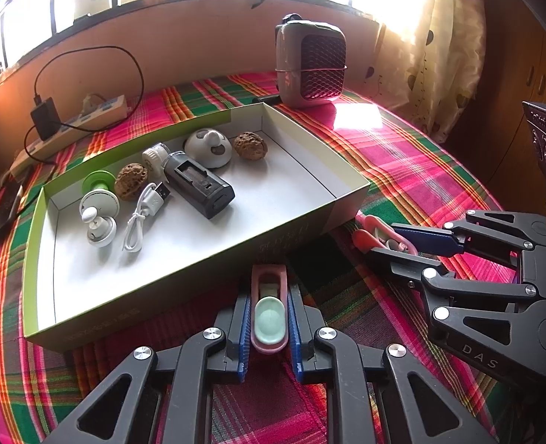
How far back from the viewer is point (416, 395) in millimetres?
46

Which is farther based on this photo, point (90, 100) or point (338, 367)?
point (90, 100)

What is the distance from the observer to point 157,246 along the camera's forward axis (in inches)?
5.58

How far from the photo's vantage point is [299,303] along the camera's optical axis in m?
0.10

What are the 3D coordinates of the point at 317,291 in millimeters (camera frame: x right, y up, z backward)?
(27, -41, -131)

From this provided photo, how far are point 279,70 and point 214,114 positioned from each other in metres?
0.14

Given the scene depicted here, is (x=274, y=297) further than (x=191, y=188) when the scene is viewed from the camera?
No

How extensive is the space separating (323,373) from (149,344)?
9.6 centimetres

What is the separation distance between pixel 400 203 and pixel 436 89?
608mm

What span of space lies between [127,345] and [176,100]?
365 millimetres

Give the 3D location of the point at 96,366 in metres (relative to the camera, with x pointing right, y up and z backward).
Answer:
(-0.106, -0.085, -0.085)

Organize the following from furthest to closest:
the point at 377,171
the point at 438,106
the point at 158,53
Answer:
the point at 438,106, the point at 158,53, the point at 377,171

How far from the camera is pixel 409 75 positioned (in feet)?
1.57

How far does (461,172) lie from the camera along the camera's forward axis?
0.25m

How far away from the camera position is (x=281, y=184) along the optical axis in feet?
0.62

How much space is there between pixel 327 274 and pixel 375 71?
0.71 meters

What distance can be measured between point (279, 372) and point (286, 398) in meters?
0.01

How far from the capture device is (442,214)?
0.18 m

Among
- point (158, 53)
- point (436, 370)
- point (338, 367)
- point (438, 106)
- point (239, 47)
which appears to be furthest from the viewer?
point (438, 106)

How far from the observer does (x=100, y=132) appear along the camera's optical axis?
0.26 m

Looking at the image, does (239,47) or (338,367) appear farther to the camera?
(239,47)

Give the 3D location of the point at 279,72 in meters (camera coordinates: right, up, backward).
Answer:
(0.009, 0.202, -0.261)

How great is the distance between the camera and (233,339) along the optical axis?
0.07 meters
